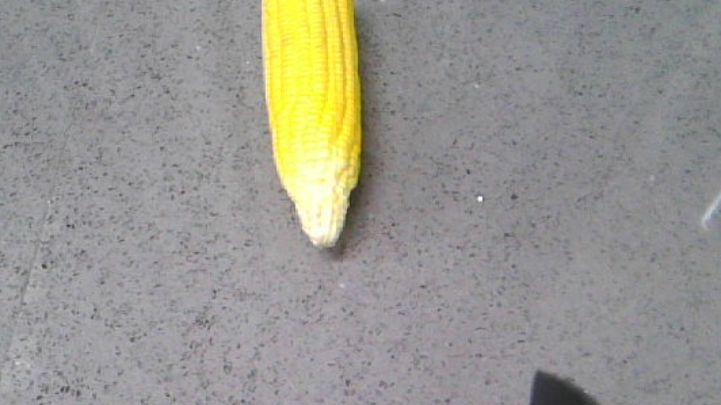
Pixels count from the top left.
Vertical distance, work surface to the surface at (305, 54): 4.5 cm.
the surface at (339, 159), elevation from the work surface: 3.7 cm.
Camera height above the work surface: 27.2 cm.
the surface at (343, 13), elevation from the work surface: 4.0 cm.
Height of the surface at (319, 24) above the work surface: 4.6 cm.
